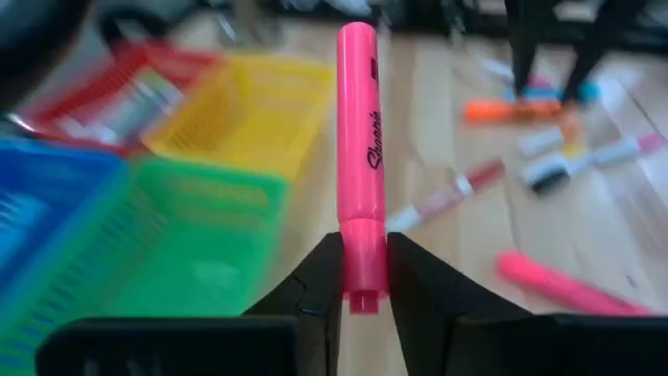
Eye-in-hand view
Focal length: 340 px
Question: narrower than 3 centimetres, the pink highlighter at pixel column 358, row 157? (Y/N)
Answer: Y

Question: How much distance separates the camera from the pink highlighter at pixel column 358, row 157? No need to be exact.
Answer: 12 centimetres

